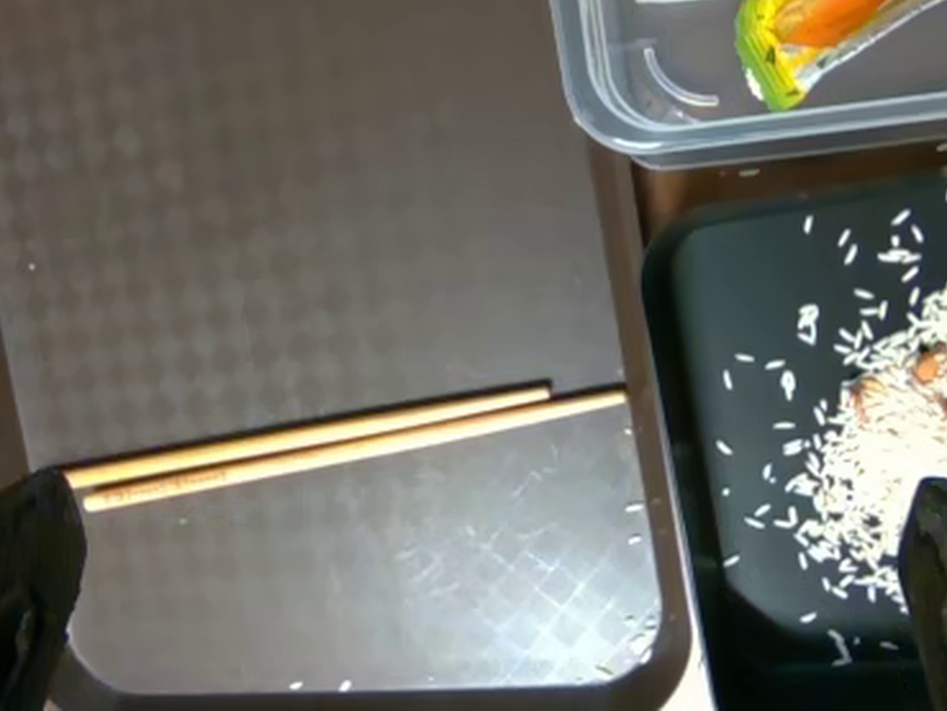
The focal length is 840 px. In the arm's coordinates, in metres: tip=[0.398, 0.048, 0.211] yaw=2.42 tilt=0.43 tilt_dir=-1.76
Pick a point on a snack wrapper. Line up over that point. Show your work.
Snack wrapper: at (827, 3)
Spot straight below the gripper: (616, 310)
Error right in the picture ~ 0.065 m
Error up in the picture ~ 0.101 m
Picture right, in the arm's axes = (cos(yaw), sin(yaw)) = (cos(2.42), sin(2.42)) = (-0.751, 0.661)
Picture up, in the arm's axes = (-sin(yaw), cos(yaw)) = (-0.661, -0.751)
Move = error right * picture right + error up * picture up = 0.065 * (-0.751, 0.661) + 0.101 * (-0.661, -0.751) = (-0.116, -0.033) m
Target = tip + move = (0.398, 0.048) + (-0.116, -0.033) = (0.282, 0.015) m
Length of the move = sqrt((-0.116)**2 + (-0.033)**2) = 0.121 m
Lined up to begin with (within 0.02 m)? 0.121 >= 0.02, so no
